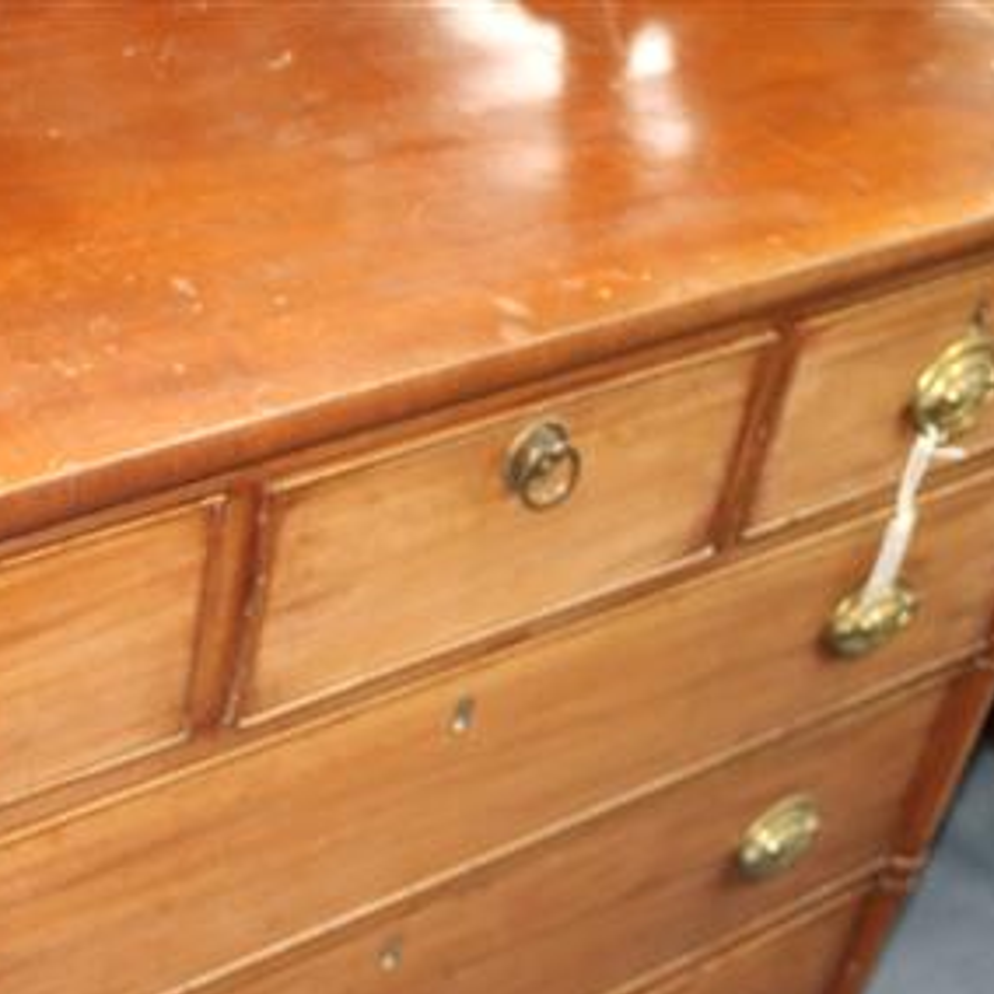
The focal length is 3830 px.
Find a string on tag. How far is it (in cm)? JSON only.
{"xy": [904, 512], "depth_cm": 276.6}
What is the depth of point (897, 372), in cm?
266.8
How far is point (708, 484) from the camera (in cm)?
261.2
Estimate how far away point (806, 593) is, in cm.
279.4
